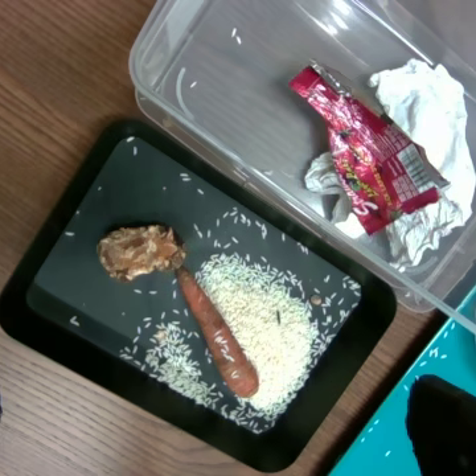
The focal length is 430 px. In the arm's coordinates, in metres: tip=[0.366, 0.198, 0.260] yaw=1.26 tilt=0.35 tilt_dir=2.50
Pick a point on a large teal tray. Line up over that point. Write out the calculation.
Large teal tray: pixel (378, 455)
Going straight down, the gripper lands at: (167, 243)
Error right in the image ≈ 0.201 m
Error up in the image ≈ -0.207 m
Image right, in the arm's axes = (cos(yaw), sin(yaw)) = (cos(1.26), sin(1.26)) = (0.306, 0.952)
Image up, in the arm's axes = (-sin(yaw), cos(yaw)) = (-0.952, 0.306)
Move = error right * image right + error up * image up = 0.201 * (0.306, 0.952) + (-0.207) * (-0.952, 0.306) = (0.259, 0.128) m
New position = tip + move = (0.366, 0.198) + (0.259, 0.128) = (0.625, 0.326) m
Distance to move = sqrt(0.259^2 + 0.128^2) = 0.289 m
Lined up before the move (within 0.02 m)? 0.289 >= 0.02, so no
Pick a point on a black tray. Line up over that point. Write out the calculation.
Black tray: pixel (61, 284)
Going straight down, the gripper lands at: (167, 243)
Error right in the image ≈ -0.086 m
Error up in the image ≈ -0.036 m
Image right, in the arm's axes = (cos(yaw), sin(yaw)) = (cos(1.26), sin(1.26)) = (0.306, 0.952)
Image up, in the arm's axes = (-sin(yaw), cos(yaw)) = (-0.952, 0.306)
Move = error right * image right + error up * image up = -0.086 * (0.306, 0.952) + (-0.036) * (-0.952, 0.306) = (0.008, -0.093) m
New position = tip + move = (0.366, 0.198) + (0.008, -0.093) = (0.374, 0.105) m
Distance to move = sqrt(0.008^2 + (-0.093)^2) = 0.093 m
Lined up before the move (within 0.02 m)? 0.093 >= 0.02, so no
